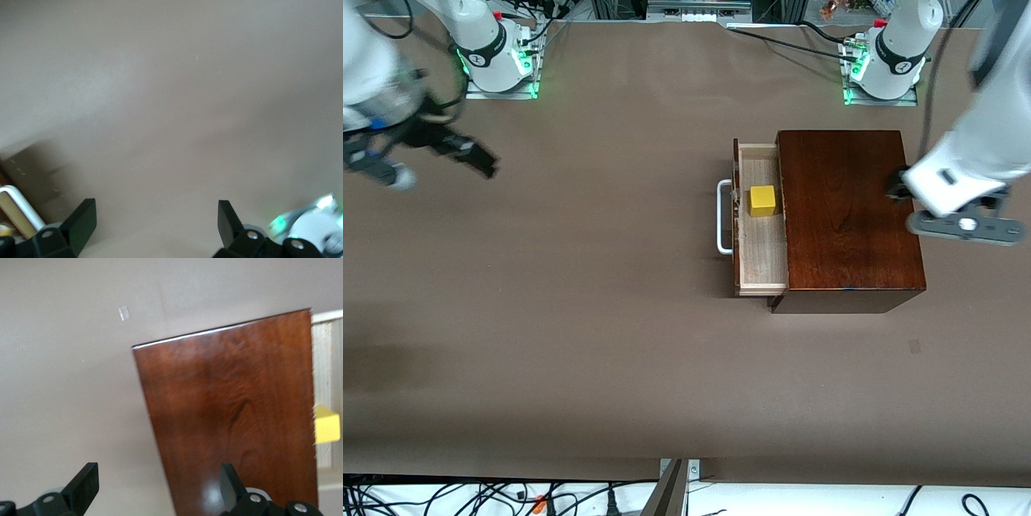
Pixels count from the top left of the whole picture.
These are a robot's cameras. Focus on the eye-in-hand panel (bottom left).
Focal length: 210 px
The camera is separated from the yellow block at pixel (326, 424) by 360 millimeters.
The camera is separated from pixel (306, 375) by 300 millimeters.
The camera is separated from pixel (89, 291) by 493 millimeters.
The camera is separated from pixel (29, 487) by 681 millimeters.
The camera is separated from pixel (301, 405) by 313 millimeters.
